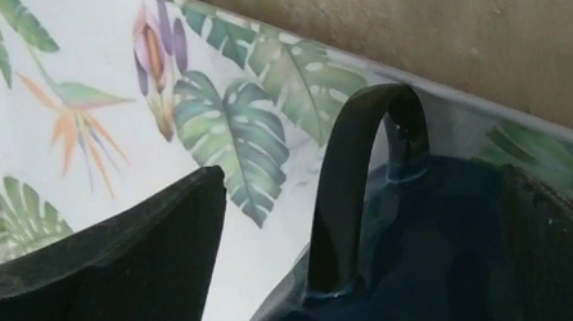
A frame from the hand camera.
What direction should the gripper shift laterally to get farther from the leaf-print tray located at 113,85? right
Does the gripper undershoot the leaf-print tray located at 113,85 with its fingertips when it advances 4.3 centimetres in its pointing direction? yes
